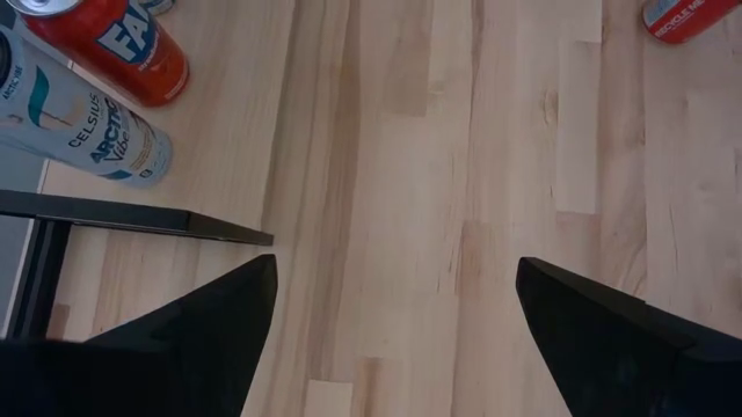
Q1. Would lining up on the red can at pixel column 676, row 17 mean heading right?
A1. Yes

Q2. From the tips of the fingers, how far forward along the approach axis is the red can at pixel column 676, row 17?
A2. Around 12.5 in

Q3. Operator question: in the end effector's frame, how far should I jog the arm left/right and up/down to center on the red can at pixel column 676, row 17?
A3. 11.4 in right and 4.4 in up

